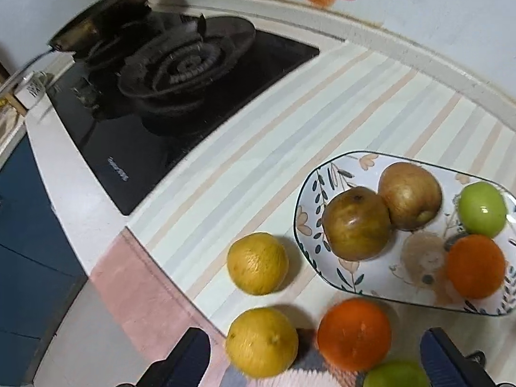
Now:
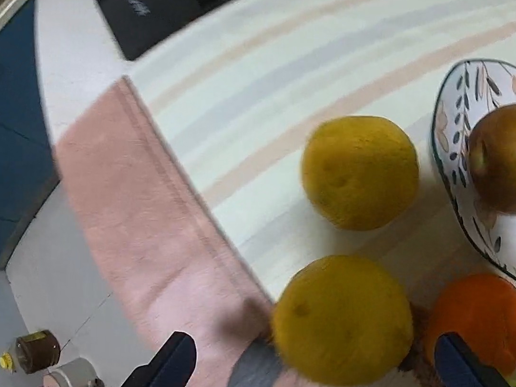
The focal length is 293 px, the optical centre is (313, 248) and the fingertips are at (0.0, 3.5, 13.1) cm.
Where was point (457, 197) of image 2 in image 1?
[317, 261]
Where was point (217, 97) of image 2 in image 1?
[183, 236]
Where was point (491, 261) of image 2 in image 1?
[349, 291]
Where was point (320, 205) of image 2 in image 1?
[239, 286]
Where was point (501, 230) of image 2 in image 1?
[365, 269]
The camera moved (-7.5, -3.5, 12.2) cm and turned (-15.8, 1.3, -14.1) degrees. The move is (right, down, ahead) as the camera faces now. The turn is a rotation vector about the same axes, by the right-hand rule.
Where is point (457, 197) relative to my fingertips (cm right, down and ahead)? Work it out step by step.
Match in image 1: (317, 261)
Lens distortion: too large to triangulate
Depth ~ 14.5 cm
Right of the camera ~ 7.9 cm
Down from the camera ~ -2.8 cm
From the fingertips = (right, down, depth) - fingertips = (7.9, -2.8, 14.5) - (0.0, 3.5, 13.1) = (7.9, -6.3, 1.4) cm
Would the fingertips close on that exact spot? no
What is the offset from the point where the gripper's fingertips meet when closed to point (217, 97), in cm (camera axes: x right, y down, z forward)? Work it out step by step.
Match in image 1: (183, 236)
Lens distortion: too large to triangulate
Depth ~ 16.9 cm
Right of the camera ~ -6.4 cm
Down from the camera ~ -10.1 cm
From the fingertips = (right, down, depth) - fingertips = (-6.4, -10.1, 16.9) - (0.0, 3.5, 13.1) = (-6.4, -13.6, 3.8) cm
Would the fingertips close on that exact spot? no
